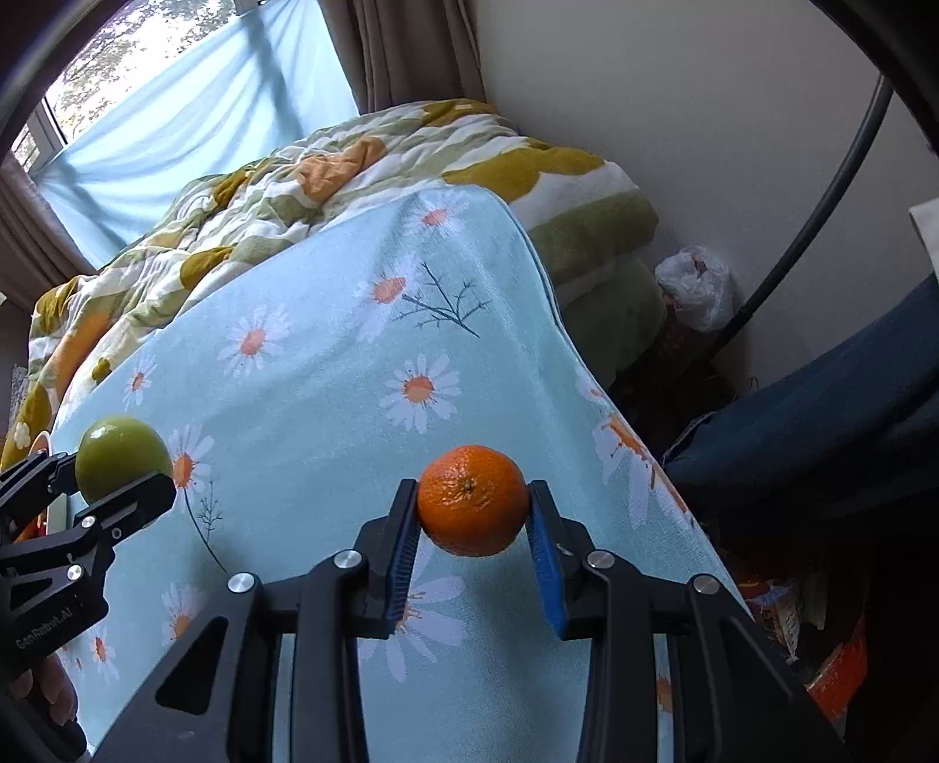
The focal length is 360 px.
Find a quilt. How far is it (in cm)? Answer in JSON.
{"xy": [246, 211], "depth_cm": 66.8}
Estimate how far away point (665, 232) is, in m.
0.58
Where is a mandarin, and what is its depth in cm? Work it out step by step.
Position in the image: (473, 499)
Edge pixels: (417, 501), (529, 501)
Size in pixels = 529 - 417 = 112 px
True size ≈ 3.4 cm
Distance from the camera = focal length · true size / size in pixels = 360 · 3.4 / 112 = 10.9 cm
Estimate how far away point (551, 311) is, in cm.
13.6
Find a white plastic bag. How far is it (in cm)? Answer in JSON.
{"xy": [696, 286], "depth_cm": 50.5}
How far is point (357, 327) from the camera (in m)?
0.20
